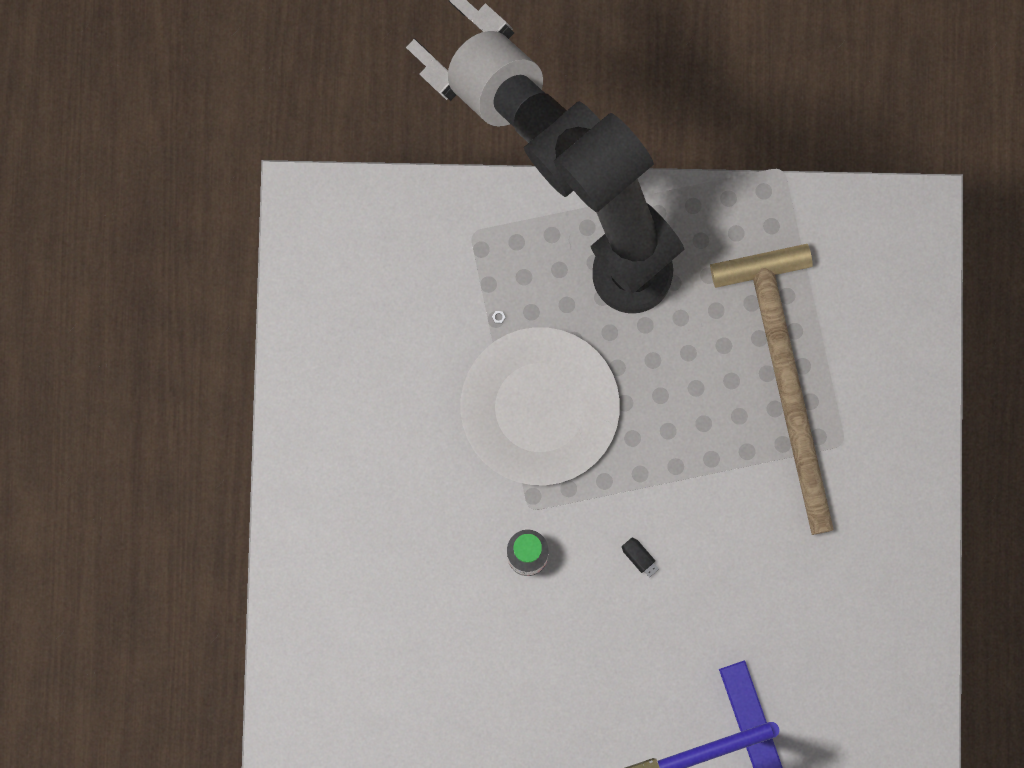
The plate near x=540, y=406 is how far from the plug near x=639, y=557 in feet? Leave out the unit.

0.7

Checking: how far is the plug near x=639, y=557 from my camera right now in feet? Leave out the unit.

11.4

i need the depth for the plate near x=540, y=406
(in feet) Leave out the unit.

11.5

